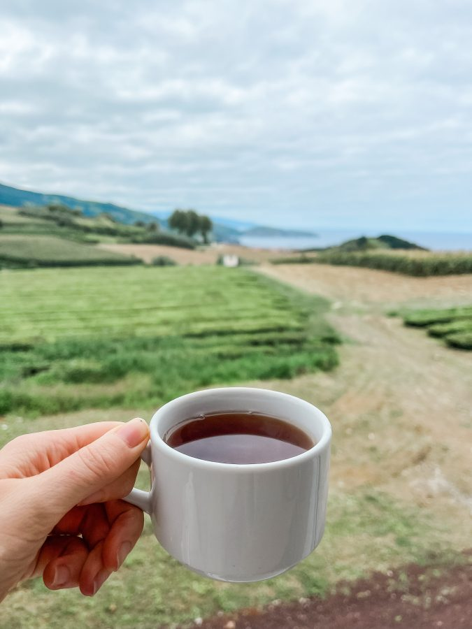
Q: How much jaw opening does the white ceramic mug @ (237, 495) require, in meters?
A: 0.086
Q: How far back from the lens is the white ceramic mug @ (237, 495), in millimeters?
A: 300
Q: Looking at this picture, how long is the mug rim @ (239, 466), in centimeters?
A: 8.0
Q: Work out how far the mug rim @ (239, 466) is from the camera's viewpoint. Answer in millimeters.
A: 296
